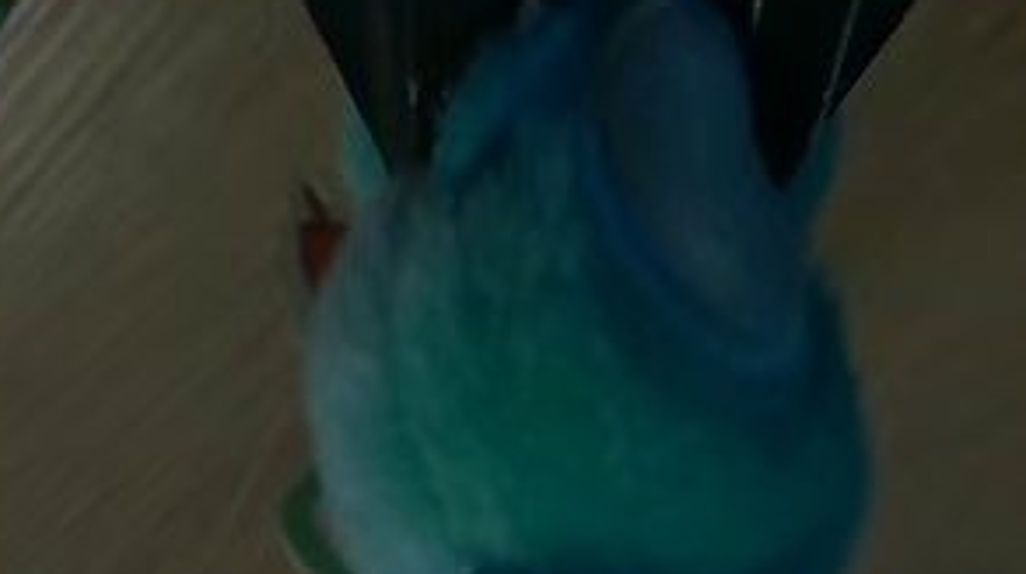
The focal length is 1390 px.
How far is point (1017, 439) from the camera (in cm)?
26.2
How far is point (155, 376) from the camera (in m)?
0.258
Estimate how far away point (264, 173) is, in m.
0.228
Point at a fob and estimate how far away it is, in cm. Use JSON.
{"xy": [590, 393], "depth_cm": 7.0}
